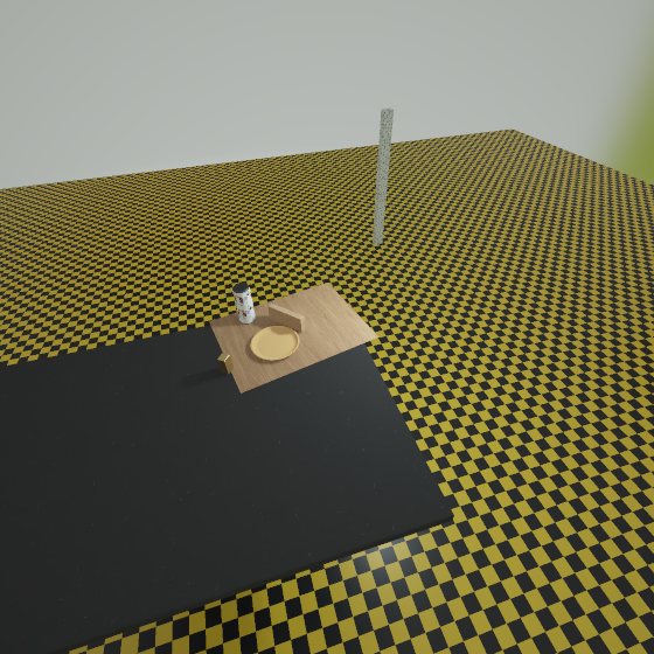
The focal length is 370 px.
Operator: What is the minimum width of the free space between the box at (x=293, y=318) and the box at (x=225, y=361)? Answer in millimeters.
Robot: 222
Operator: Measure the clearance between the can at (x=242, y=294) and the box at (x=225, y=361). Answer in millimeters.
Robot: 179
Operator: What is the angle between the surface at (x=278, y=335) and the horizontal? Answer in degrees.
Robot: 2
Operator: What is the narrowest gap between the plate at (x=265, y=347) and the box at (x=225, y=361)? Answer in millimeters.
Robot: 70
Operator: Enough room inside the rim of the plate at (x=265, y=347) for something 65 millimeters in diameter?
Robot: yes
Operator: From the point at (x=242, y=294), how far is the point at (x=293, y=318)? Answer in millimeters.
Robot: 172
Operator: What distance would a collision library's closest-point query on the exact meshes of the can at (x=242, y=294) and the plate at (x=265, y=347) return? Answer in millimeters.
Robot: 59
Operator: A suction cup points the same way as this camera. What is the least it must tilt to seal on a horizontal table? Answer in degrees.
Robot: 48
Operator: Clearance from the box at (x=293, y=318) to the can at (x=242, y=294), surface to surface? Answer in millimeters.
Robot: 47
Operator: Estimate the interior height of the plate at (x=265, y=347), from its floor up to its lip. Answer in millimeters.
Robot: 9
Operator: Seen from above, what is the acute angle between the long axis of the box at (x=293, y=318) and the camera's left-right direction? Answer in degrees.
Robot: 32
